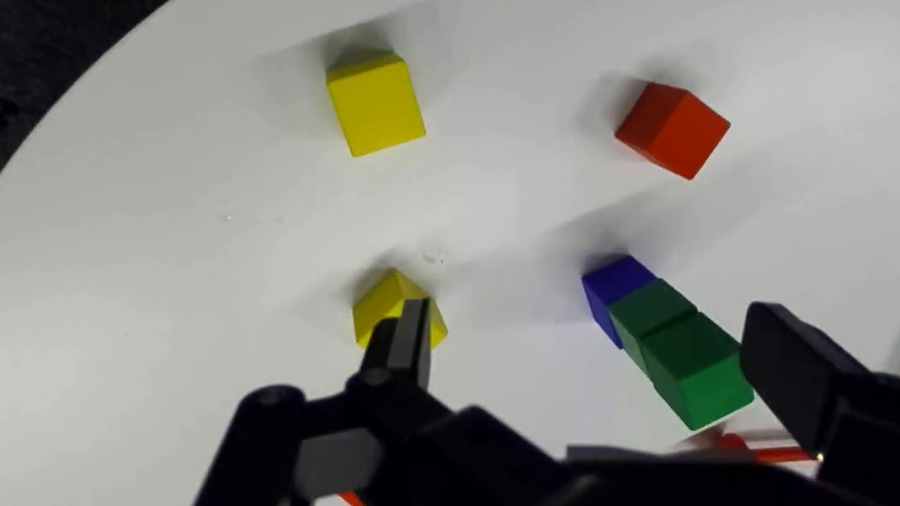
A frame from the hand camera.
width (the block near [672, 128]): 6.6 cm
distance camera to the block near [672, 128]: 43.1 cm
